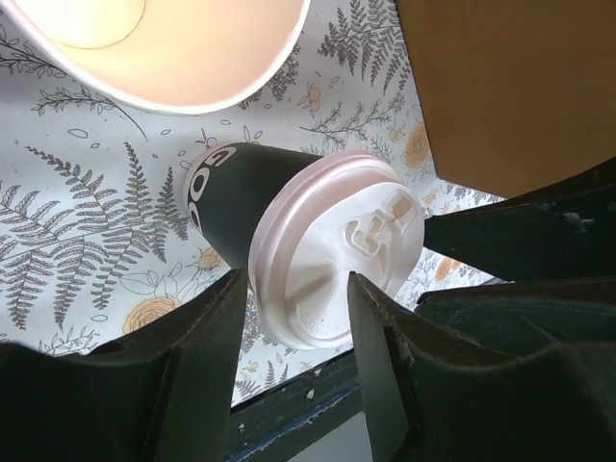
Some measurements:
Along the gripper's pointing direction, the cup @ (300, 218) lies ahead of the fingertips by 1.0 centimeters.
